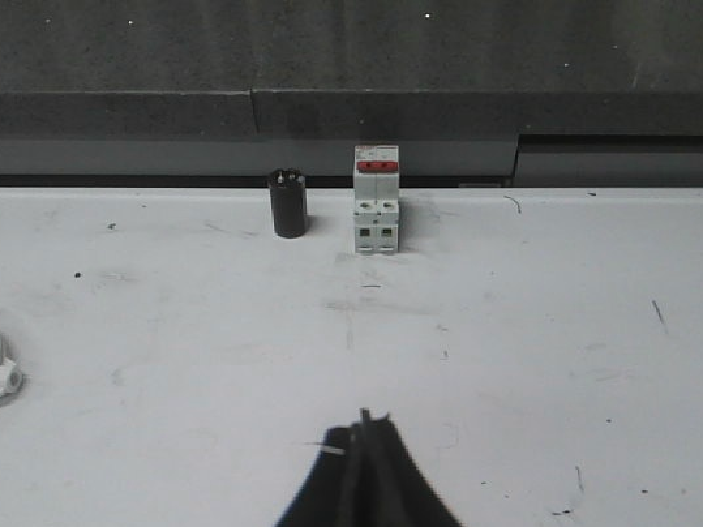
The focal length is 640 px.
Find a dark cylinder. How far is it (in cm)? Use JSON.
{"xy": [287, 195], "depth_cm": 50.8}
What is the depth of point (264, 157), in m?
0.578
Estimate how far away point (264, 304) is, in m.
0.480
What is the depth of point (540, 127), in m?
0.527
